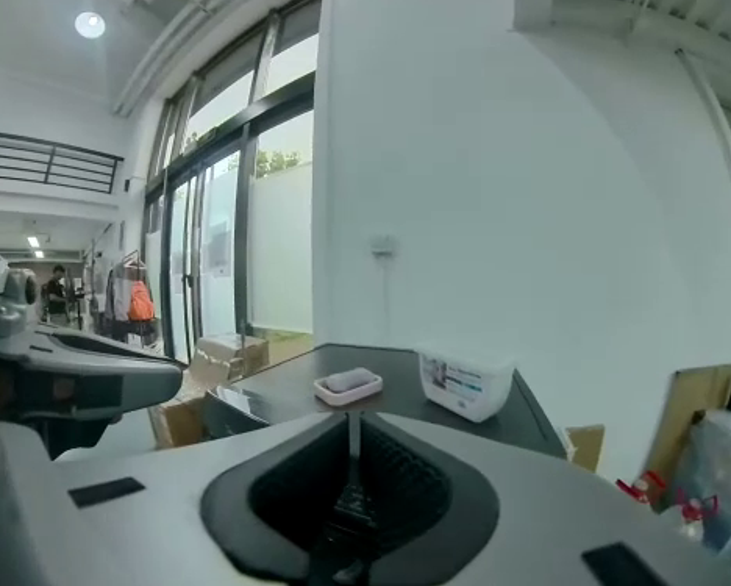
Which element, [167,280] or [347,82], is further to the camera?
[167,280]

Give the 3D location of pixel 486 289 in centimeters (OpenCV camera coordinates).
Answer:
(48.6, -1.3, 89.6)

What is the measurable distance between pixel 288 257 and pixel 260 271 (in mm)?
333

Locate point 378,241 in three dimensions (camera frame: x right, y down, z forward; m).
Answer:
(0.062, -0.238, 1.074)

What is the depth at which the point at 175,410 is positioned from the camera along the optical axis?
923 mm

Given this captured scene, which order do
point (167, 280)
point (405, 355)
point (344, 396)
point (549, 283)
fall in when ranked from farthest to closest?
point (167, 280), point (549, 283), point (405, 355), point (344, 396)

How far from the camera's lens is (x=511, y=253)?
852mm

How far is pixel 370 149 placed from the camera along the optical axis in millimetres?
1077

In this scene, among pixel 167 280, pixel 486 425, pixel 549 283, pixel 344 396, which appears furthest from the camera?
pixel 167 280

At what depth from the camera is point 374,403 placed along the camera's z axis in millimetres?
388

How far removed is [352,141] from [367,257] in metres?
0.633

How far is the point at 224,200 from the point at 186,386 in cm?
179.6

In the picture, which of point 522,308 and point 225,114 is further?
point 225,114

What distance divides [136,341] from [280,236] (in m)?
2.613

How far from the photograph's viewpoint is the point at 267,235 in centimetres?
181.8

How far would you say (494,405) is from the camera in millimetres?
299

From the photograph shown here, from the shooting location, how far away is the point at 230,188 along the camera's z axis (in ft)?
6.664

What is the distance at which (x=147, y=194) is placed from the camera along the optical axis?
295.2 centimetres

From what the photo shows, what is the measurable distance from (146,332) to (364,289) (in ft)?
10.277

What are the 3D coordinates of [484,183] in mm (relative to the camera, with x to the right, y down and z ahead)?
(499, -453, 880)

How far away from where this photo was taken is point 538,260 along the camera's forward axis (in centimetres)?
81.1

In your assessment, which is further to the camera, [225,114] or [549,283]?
[225,114]

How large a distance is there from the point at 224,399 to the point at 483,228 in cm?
101.2
